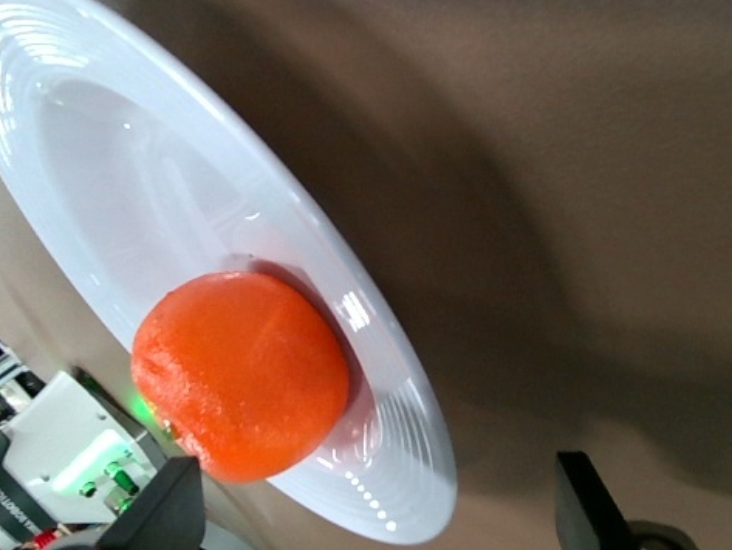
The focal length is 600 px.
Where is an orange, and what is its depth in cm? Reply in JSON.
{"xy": [239, 361], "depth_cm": 17.6}
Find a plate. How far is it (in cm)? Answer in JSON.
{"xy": [149, 191], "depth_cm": 21.9}
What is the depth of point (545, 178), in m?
0.119
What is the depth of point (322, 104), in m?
0.146
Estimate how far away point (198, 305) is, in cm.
18.5
